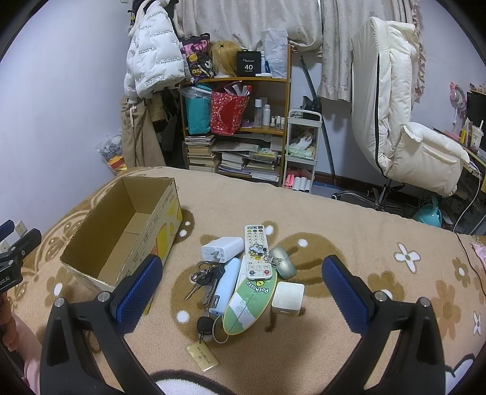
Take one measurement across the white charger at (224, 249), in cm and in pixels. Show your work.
Actual size ~ 7.7 cm
Edges: (201, 249), (243, 249)
Size in the image = 243 - 201 = 42 px
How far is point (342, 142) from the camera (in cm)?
116.7
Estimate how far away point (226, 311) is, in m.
0.244
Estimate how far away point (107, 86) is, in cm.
93.8
